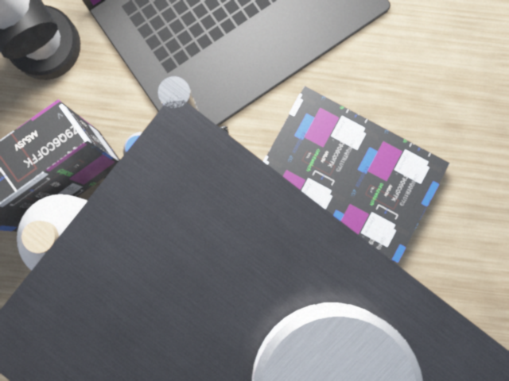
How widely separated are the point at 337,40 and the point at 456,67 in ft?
0.54

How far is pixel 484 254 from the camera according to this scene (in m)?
1.00

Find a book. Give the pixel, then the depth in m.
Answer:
[356, 170], 0.976 m

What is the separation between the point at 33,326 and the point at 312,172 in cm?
61.1

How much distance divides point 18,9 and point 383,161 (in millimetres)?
480

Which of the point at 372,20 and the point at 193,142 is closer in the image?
the point at 193,142

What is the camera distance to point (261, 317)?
1.331ft

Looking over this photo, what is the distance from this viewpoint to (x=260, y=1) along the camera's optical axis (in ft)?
3.33

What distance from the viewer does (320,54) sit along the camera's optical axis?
1.01 m

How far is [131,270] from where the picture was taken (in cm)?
40.7

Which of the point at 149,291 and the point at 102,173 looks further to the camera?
the point at 102,173

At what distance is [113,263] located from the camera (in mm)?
408

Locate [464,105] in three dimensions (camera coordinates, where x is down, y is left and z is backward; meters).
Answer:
(-0.114, -0.283, -1.016)

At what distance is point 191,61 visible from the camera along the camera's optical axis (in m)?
1.01

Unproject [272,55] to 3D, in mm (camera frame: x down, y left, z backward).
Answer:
(-180, -24, -1009)

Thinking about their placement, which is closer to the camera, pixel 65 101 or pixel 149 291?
pixel 149 291

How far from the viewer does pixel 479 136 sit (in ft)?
3.32

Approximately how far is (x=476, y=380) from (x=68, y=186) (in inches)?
24.89
